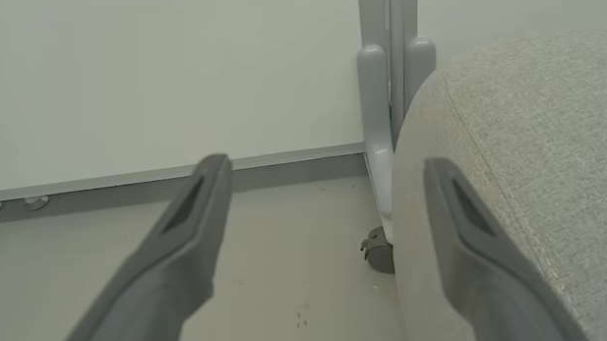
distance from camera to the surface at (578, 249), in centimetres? Depth: 21.3 centimetres.
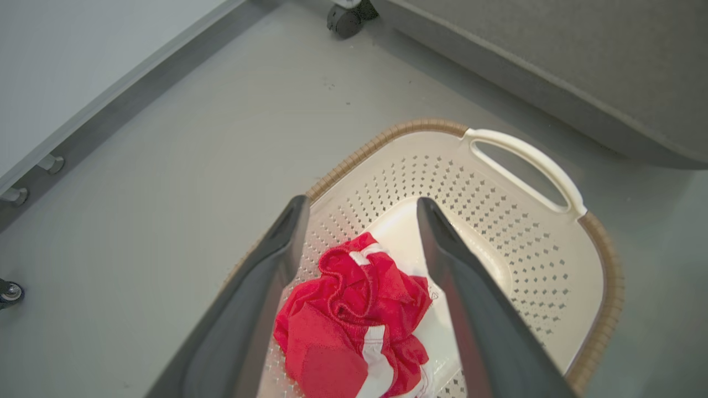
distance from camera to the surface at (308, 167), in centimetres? Depth: 42.9 centimetres.
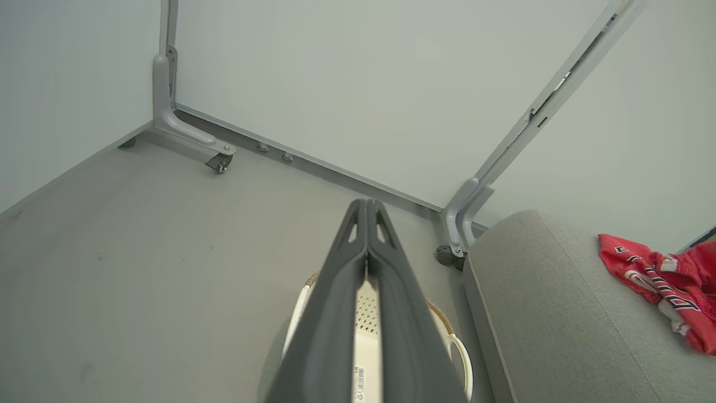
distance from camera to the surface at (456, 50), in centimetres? Depth: 68.1 centimetres.
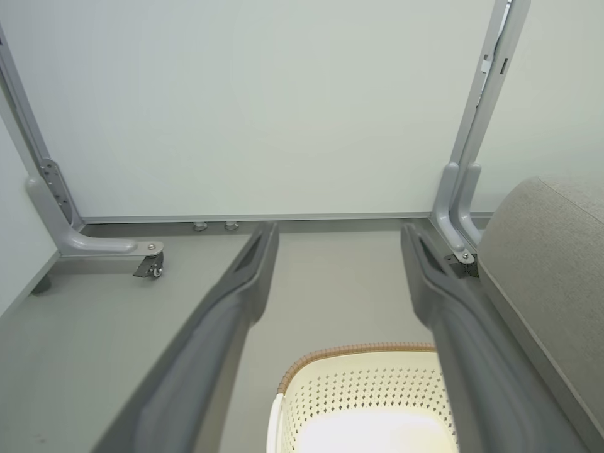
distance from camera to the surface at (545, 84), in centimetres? Depth: 66.3 centimetres.
